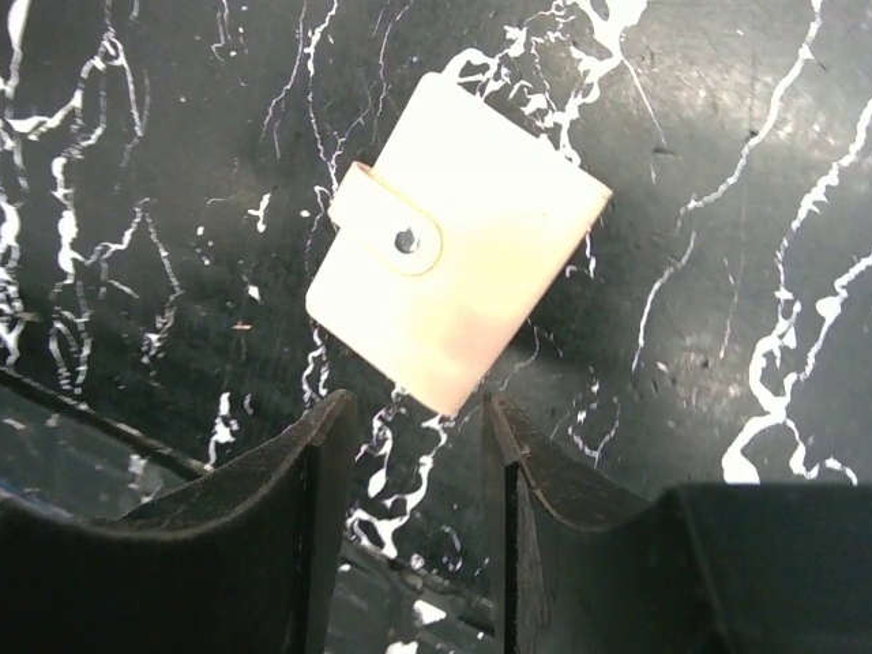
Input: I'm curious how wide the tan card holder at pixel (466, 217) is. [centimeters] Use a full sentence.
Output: Side to side, the width of the tan card holder at pixel (466, 217) is about 8.3cm.
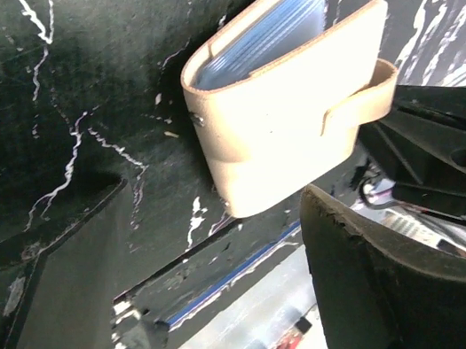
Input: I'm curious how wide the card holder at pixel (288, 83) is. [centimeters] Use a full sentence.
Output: Side to side, the width of the card holder at pixel (288, 83) is about 8.4cm.
